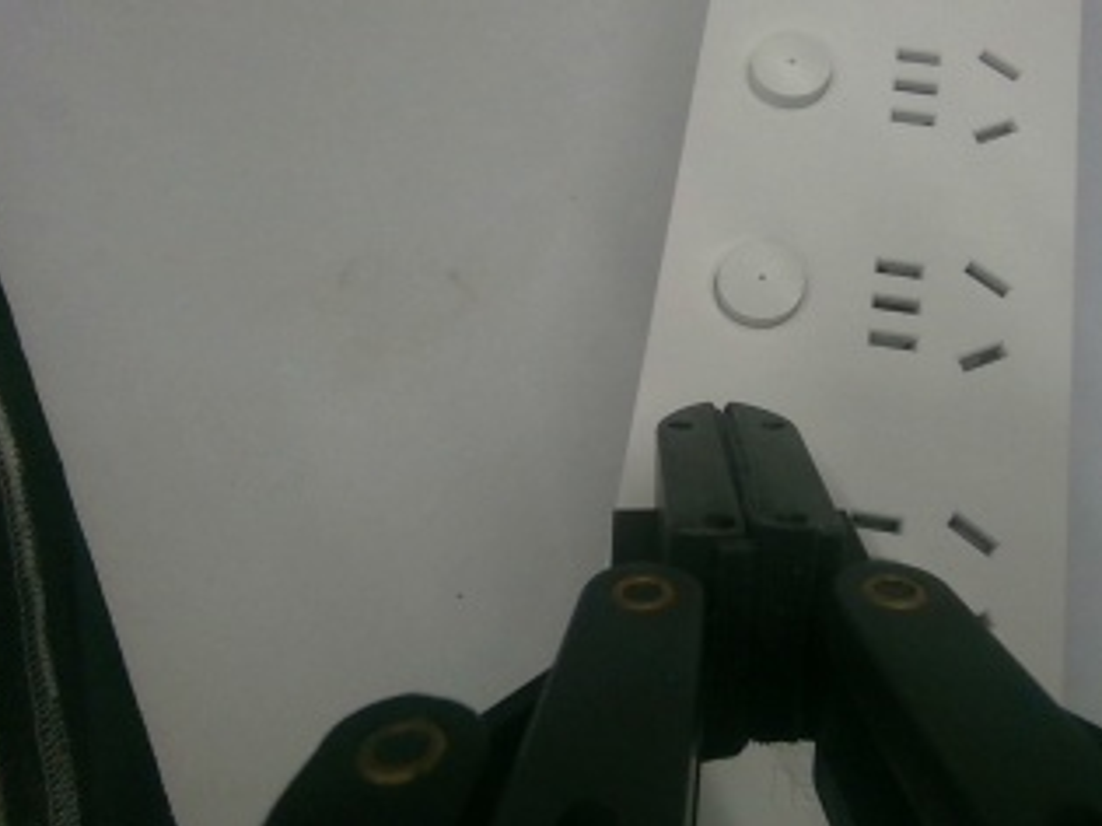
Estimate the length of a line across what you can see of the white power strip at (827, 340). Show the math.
Physical size ~ 6.6 cm
Opposite edges: (649, 336), (1069, 346)
Apparent size = sqrt((1069 - 649)**2 + (346 - 336)**2) = 420 px
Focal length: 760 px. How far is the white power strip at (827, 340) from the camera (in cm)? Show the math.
Depth = focal length * physical size / apparent size = 760 * 6.6 / 420 = 11.9 cm
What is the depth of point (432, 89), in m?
0.17
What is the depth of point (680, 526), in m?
0.07
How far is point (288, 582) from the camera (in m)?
0.14
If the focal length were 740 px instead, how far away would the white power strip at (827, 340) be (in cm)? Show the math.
Depth = focal length * physical size / apparent size = 740 * 6.6 / 420 = 11.6 cm
